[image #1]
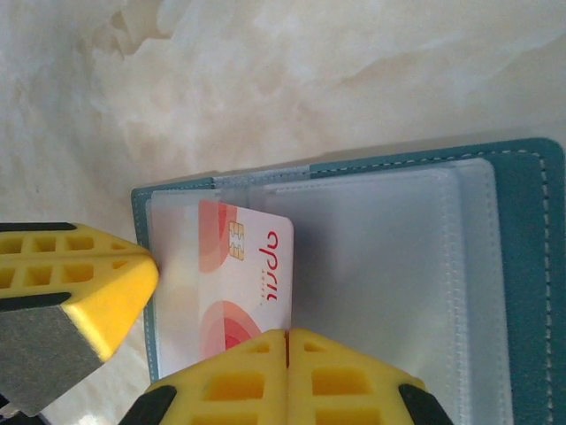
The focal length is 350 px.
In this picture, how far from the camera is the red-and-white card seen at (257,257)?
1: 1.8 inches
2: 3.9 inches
2

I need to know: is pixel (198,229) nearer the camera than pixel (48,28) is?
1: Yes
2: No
1

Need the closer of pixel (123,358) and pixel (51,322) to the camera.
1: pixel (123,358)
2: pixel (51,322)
2

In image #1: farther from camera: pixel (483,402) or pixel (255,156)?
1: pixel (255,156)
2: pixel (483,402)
1

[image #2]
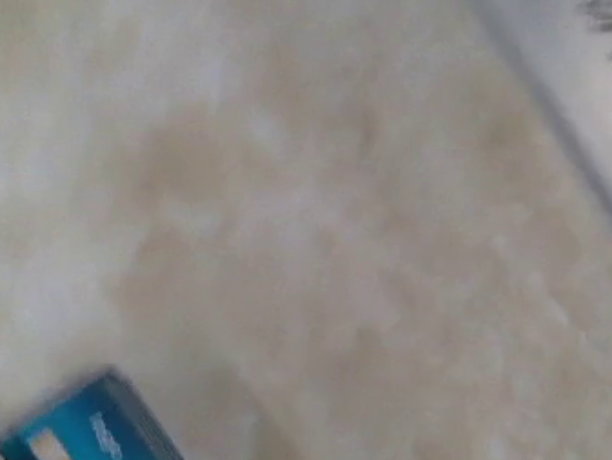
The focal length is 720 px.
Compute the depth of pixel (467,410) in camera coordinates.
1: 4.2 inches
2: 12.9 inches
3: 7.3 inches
2

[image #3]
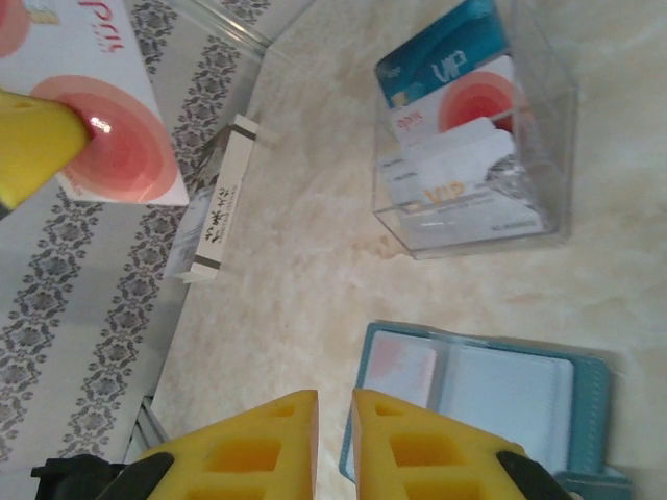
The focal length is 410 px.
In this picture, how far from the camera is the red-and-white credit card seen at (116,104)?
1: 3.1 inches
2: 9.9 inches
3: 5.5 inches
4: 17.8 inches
3

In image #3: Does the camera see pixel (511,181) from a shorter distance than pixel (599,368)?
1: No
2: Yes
1

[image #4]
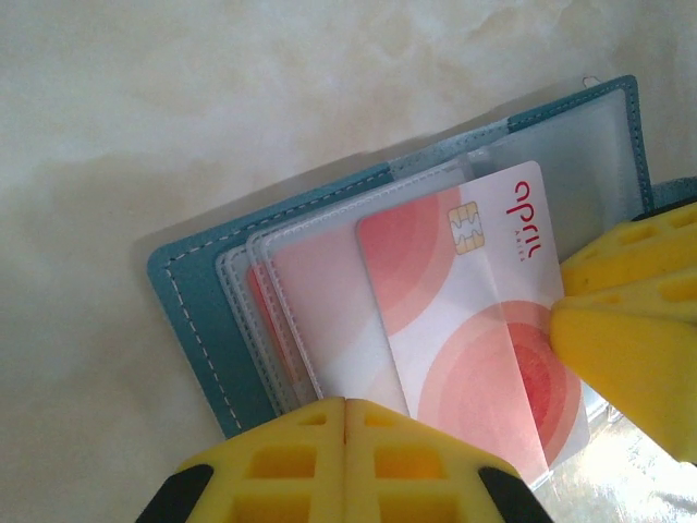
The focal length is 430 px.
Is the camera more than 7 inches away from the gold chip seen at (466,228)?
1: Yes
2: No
2

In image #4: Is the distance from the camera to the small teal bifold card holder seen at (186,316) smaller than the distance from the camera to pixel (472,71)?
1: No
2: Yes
2

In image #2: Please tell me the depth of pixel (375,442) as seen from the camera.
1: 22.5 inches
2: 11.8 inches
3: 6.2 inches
2

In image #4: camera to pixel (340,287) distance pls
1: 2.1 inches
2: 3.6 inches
2

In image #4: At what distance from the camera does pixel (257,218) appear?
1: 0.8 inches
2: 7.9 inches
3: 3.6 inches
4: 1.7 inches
3

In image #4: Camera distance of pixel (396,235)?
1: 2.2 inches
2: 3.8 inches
2

